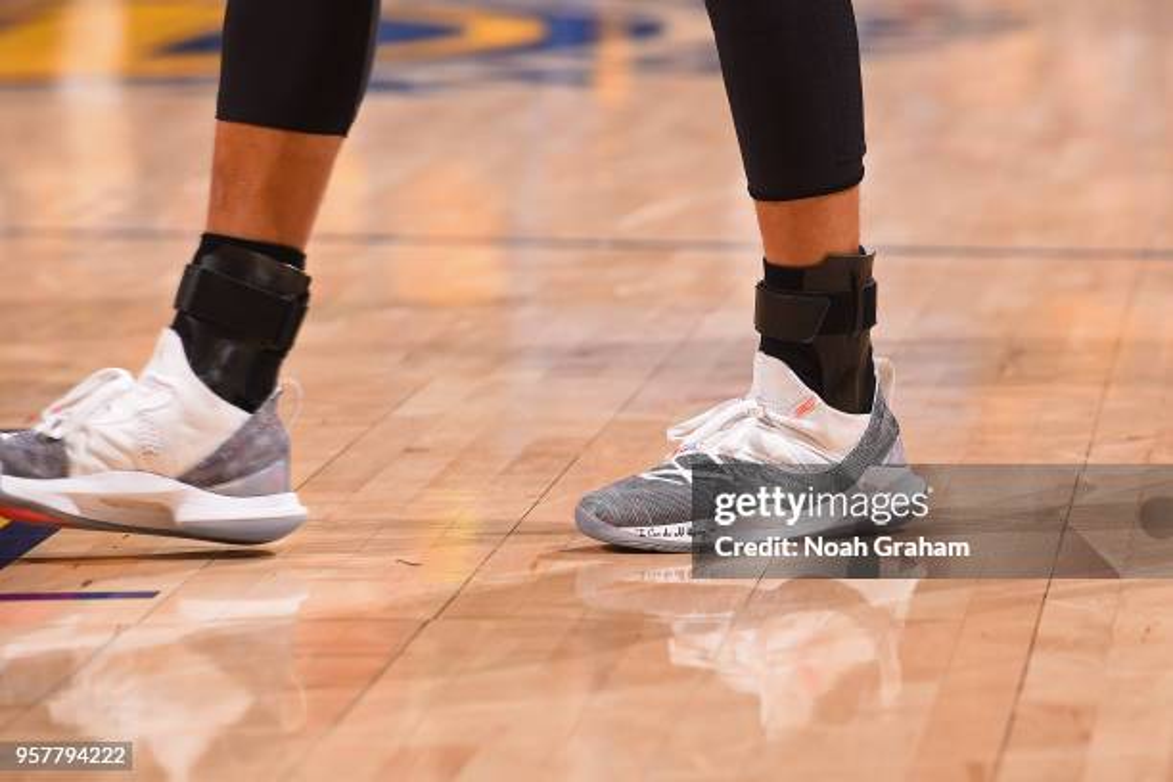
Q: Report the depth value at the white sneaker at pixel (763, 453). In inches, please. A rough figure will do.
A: About 134 in from the camera.
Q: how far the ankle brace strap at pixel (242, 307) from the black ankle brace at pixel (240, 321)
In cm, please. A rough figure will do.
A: 1 cm or so.
